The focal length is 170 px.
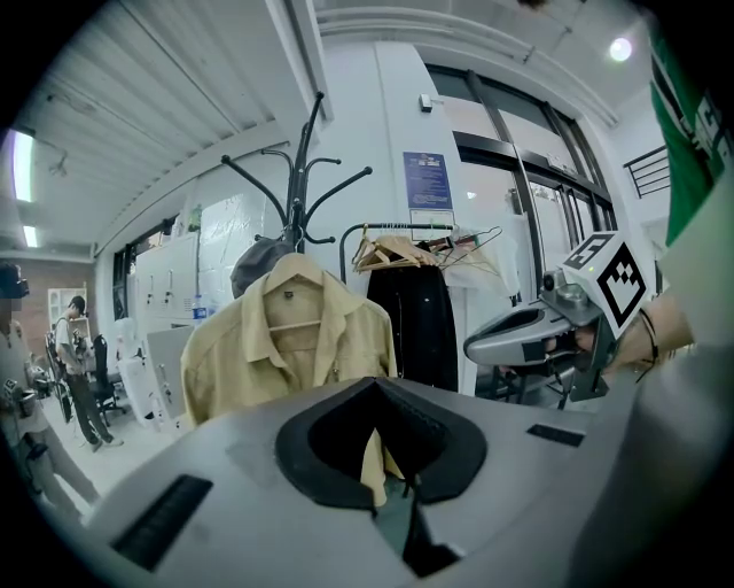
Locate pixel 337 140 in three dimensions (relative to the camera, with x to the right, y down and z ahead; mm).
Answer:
(-241, -1150, 1046)

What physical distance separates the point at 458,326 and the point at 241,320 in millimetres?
1147

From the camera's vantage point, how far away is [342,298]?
0.364 metres

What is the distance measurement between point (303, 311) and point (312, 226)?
0.868 meters

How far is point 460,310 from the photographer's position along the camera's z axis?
3.470ft

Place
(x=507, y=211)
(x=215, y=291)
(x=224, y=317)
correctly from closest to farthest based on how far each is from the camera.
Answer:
1. (x=224, y=317)
2. (x=215, y=291)
3. (x=507, y=211)

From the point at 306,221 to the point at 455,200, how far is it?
3.427 feet

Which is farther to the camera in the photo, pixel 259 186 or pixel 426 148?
pixel 426 148

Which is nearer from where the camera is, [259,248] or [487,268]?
[259,248]

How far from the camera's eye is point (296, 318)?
0.351 metres

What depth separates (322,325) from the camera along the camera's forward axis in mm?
354

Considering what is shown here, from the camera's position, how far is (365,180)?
1.041 meters

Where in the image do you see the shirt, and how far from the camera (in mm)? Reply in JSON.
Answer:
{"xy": [287, 346], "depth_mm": 344}

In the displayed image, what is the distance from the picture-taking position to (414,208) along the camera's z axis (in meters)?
1.020

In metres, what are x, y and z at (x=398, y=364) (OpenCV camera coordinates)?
(0.143, 0.356, 0.820)

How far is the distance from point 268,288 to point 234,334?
0.110 meters

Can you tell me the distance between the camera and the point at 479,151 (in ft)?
4.144

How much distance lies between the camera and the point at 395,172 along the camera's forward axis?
102.2 cm
